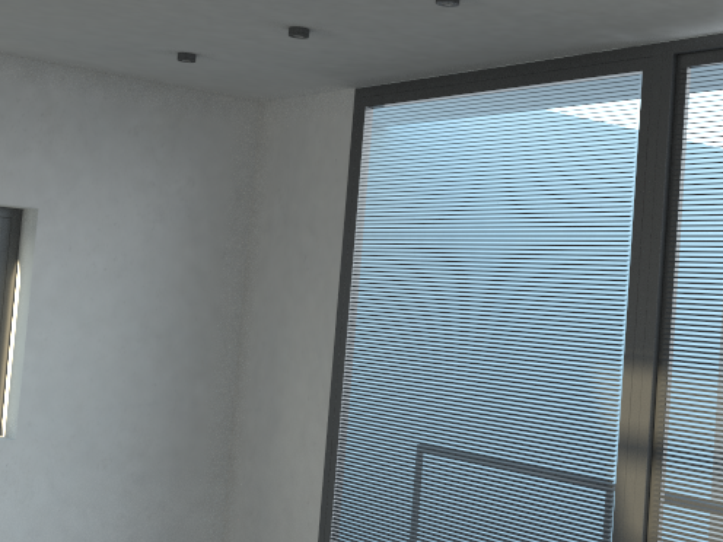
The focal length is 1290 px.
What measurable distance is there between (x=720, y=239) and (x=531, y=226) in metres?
0.96

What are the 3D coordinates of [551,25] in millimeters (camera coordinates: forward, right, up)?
(4569, 681, 882)

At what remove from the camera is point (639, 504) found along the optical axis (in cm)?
459

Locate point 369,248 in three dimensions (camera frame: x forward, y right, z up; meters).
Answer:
(6.07, 0.04, 0.11)

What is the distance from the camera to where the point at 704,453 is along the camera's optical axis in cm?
439

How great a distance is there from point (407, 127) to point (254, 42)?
0.90 metres

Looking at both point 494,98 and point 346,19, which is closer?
point 346,19

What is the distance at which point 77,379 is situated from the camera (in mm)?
6500

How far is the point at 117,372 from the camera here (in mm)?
6615

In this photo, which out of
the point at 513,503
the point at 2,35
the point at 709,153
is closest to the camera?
the point at 709,153

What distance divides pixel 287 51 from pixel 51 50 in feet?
3.91

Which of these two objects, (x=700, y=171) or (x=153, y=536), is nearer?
(x=700, y=171)

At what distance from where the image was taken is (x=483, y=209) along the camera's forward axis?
17.9 feet

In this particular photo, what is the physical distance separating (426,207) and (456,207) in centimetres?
19

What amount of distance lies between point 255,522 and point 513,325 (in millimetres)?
2147

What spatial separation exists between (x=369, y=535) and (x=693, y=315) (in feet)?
6.99

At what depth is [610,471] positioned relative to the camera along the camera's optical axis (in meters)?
4.71

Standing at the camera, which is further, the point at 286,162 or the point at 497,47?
the point at 286,162

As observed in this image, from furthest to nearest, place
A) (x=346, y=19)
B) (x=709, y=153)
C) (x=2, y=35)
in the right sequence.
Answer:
(x=2, y=35) → (x=346, y=19) → (x=709, y=153)

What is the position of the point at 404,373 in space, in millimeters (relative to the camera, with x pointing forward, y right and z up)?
(5811, 195, -458)

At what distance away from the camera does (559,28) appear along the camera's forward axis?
461cm

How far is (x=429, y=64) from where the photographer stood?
552cm

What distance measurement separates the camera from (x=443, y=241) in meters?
5.65
